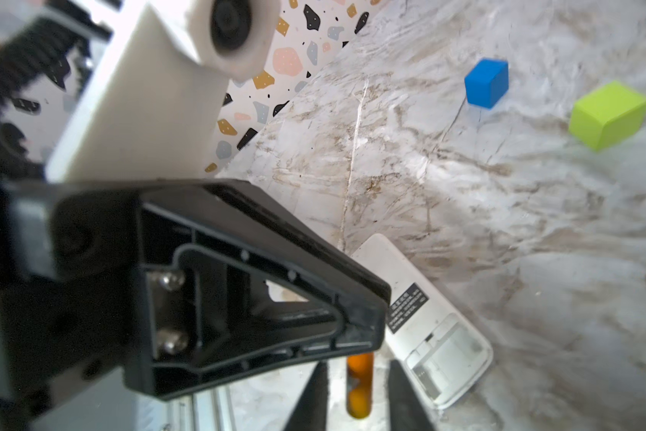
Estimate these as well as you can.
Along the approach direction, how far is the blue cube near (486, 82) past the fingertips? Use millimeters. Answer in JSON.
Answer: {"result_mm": 220}
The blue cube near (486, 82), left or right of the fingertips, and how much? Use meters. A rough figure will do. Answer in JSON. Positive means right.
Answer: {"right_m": 0.13}
